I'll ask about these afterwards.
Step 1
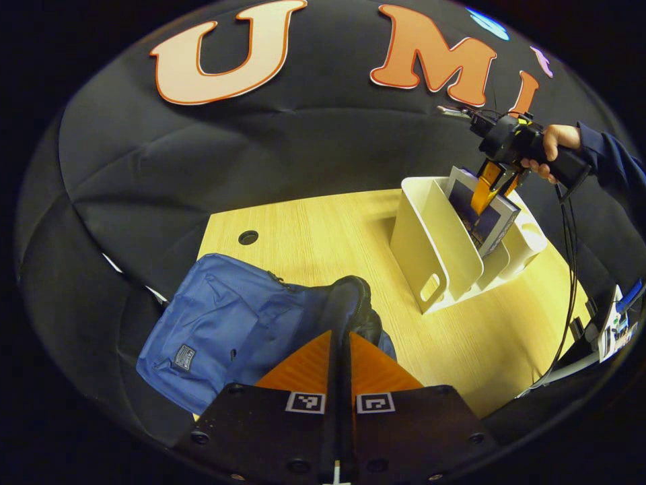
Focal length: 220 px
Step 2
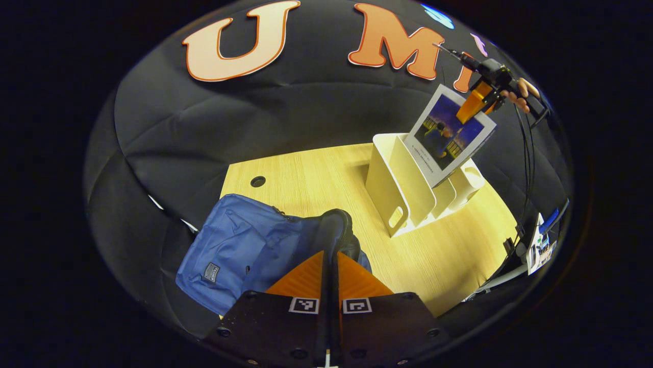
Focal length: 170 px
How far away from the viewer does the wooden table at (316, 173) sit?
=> Roughly 23.4 inches from the viewpoint.
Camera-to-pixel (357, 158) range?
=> Pixel (357, 158) sits about 25.6 inches away.
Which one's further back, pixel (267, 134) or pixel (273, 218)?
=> Pixel (267, 134) is further away.
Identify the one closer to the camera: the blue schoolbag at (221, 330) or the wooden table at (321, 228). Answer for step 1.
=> Going with the blue schoolbag.
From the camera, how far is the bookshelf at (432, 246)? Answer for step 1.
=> About 13.5 inches from the camera.
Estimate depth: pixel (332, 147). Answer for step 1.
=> About 19.9 inches from the camera.
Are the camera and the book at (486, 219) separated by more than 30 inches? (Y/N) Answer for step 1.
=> N.
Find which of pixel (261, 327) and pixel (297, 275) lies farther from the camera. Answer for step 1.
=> Pixel (297, 275) is further away.
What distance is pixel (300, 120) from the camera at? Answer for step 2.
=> Around 20.3 inches.
